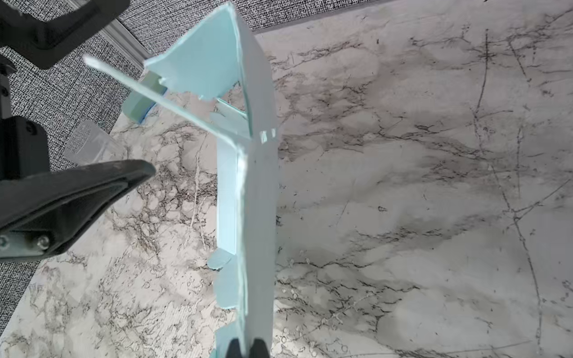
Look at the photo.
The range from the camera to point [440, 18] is 38.4 centimetres.
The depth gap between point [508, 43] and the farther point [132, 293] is 8.9 centimetres.
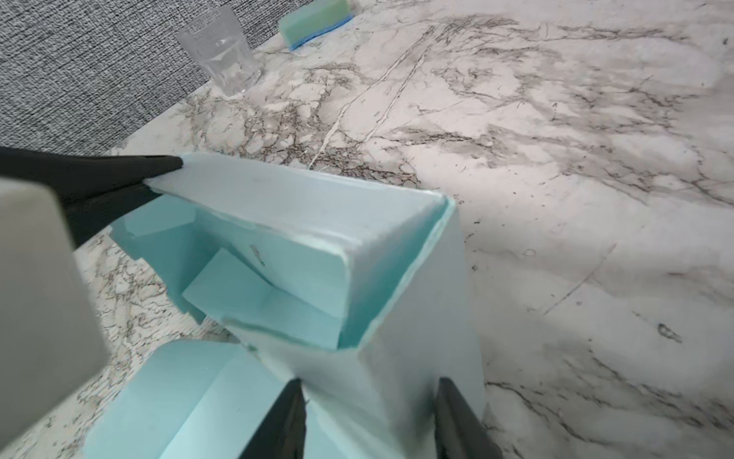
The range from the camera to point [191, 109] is 51.2 centimetres.
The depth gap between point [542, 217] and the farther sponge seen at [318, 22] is 30.4 centimetres.
